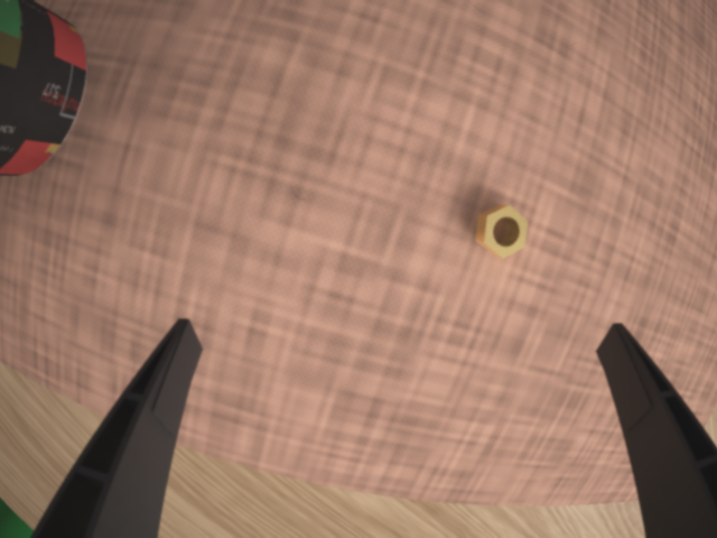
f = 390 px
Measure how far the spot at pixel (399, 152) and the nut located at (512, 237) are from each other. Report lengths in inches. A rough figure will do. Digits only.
2
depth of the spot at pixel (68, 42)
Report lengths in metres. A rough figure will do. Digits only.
0.09
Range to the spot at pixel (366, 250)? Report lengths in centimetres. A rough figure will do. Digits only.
13
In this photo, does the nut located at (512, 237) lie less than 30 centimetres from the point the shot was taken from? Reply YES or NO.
YES
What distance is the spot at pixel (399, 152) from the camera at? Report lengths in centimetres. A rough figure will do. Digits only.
13
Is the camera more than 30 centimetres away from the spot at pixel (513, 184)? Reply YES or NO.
NO
